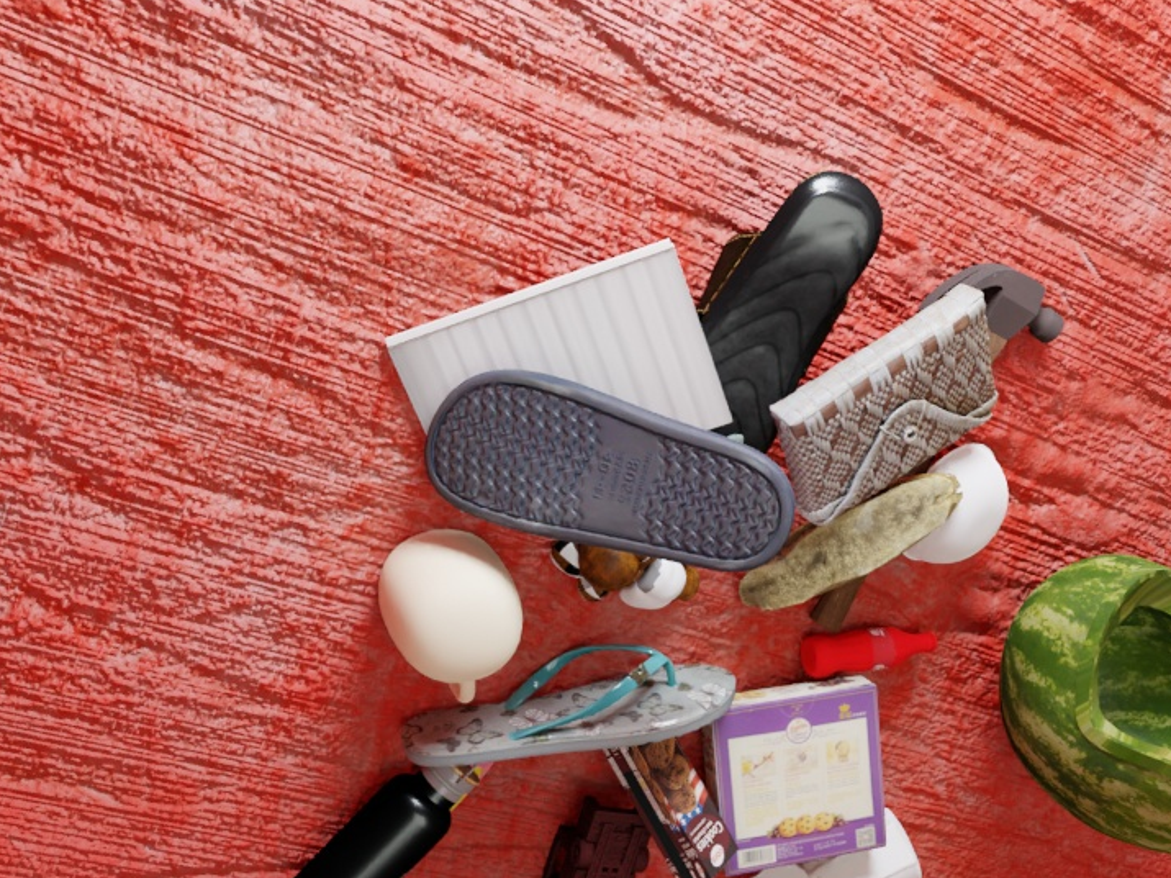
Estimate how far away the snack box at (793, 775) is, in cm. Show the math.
Edges: (704, 770), (880, 740)
Real span across the line of sight ≈ 14.9 cm
Span in the image = √((880 - 704)² + (770 - 740)²) = 179 px
Focal length ≈ 1500 px
Distance = focal length × real span / span in the image = 1500 × 14.9 / 179 = 124.9 cm
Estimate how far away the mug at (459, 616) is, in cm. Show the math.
Edges: (391, 550), (508, 660)
Real span across the line of sight ≈ 11.7 cm
Span in the image = √((508 - 391)² + (660 - 550)²) = 161 px
Distance = focal length × real span / span in the image = 1500 × 11.7 / 161 = 109.0 cm
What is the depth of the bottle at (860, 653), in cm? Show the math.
Edges: (800, 658), (936, 642)
Real span across the line of sight ≈ 11.5 cm
Span in the image = √((936 - 800)² + (658 - 642)²) = 137 px
Distance = focal length × real span / span in the image = 1500 × 11.5 / 137 = 125.9 cm
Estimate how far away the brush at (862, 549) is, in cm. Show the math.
Edges: (739, 595), (959, 491)
Real span across the line of sight ≈ 19.2 cm
Span in the image = √((959 - 739)² + (595 - 491)²) = 243 px
Distance = focal length × real span / span in the image = 1500 × 19.2 / 243 = 118.5 cm
